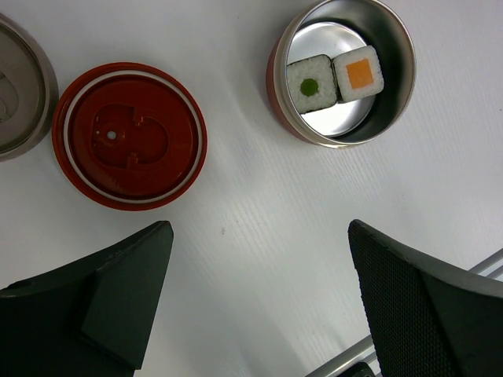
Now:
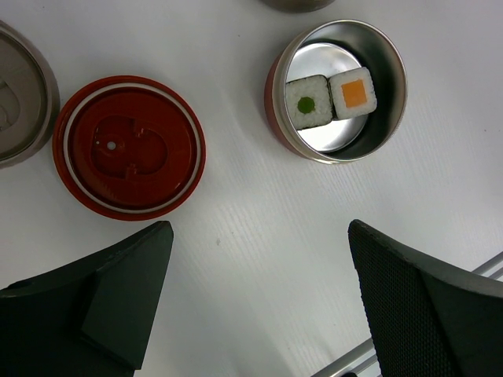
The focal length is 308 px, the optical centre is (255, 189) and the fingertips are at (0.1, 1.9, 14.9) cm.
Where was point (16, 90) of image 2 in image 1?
[13, 80]
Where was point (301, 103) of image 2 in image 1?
[304, 85]
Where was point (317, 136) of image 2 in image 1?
[322, 120]
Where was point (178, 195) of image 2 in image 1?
[181, 184]
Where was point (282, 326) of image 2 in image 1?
[290, 316]
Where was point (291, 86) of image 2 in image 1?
[294, 68]
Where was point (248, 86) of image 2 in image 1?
[249, 70]
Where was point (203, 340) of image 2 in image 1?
[210, 330]
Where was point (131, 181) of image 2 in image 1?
[133, 171]
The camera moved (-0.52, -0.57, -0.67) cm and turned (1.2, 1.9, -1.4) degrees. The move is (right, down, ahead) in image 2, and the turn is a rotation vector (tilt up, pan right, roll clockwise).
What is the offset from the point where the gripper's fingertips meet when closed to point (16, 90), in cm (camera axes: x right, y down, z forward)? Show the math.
In image 1: (13, 80)
Lens distortion: small
Corrected for the turn = (13, 80) rotated by (-1.2, -1.9, 1.4) degrees = (1, 78)
Shift in x = 1 - 16 = -15 px
Pixels from centre = 1 - 255 = -254 px
Depth = (focal length * move right - pixels from centre * move ahead) / shift = (308 * (-0.52) - (-254) * (-0.67)) / (-15) = (-160.16 - 170.18) / (-15) = -330.34 / (-15) = 22.0 cm
Right of the camera ~ -17.4 cm
Down from the camera ~ -7.1 cm
From the fingertips = (right, down, depth) - fingertips = (-17.4, -7.1, 22.0) - (0.1, 1.9, 14.9) = (-17.5, -9.0, 7.1) cm
Would the fingertips close on that exact spot? no
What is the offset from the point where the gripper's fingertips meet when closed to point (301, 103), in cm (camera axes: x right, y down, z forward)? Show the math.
In image 1: (304, 85)
Lens distortion: small
Corrected for the turn = (304, 85) rotated by (-1.2, -1.9, 1.4) degrees = (296, 94)
Shift in y = 94 - 103 = -9 px, too small to triangulate
Depth ~ 25.4 cm
Right of the camera = (x - centre x) * depth / focal length = (301 - 255) * 25.4 / 308 = 3.8 cm
Down from the camera = (y - centre y) * depth / focal length = (103 - 189) * 25.4 / 308 = -7.1 cm
From the fingertips = (right, down, depth) - fingertips = (3.8, -7.1, 25.4) - (0.1, 1.9, 14.9) = (3.7, -9.0, 10.5) cm
Would the fingertips close on that exact spot? no
